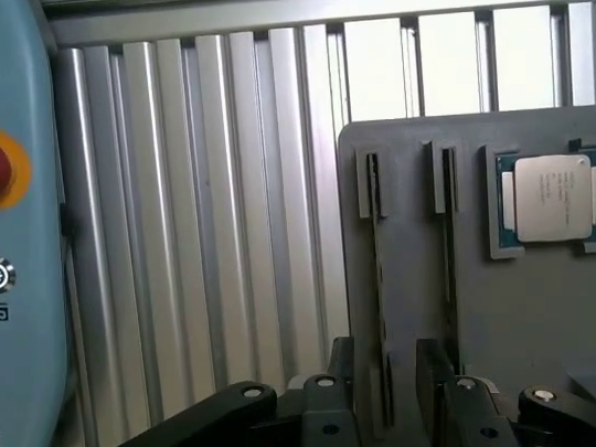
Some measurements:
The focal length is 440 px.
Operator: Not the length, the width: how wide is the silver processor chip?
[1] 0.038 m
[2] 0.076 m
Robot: 1
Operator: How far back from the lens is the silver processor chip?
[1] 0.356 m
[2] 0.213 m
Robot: 2
